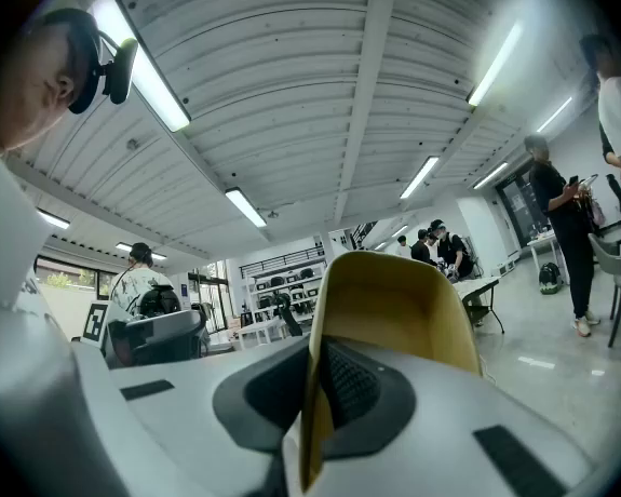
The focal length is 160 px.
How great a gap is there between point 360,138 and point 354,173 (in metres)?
1.01

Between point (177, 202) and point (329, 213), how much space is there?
3.31 m

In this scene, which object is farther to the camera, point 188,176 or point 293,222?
point 293,222

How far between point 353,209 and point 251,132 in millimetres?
3206

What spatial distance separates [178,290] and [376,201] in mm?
6950

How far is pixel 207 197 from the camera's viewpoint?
2390 mm

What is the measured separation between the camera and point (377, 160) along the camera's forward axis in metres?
2.57

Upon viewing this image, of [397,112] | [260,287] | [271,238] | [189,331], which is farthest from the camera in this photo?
[271,238]

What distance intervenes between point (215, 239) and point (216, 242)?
23.3 cm

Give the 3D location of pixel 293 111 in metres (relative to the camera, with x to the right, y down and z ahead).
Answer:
(-0.201, -1.511, 1.514)

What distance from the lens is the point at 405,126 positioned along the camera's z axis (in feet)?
6.21

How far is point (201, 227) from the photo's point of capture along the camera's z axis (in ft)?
10.28

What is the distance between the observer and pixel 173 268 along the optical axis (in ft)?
14.24

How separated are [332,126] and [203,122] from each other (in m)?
1.49

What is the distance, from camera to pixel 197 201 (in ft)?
7.84

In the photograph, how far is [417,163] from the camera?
278.6cm

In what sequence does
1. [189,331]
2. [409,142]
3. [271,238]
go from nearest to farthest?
[189,331], [409,142], [271,238]

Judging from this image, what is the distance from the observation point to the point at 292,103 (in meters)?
1.41

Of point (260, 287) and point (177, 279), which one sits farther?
point (177, 279)

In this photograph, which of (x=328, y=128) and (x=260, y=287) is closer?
(x=328, y=128)

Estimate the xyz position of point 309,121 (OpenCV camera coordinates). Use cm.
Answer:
(-2.4, -151.5, 168.1)

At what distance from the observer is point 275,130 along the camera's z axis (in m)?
1.69

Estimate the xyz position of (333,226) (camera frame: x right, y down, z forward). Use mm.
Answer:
(624, -614, 4460)
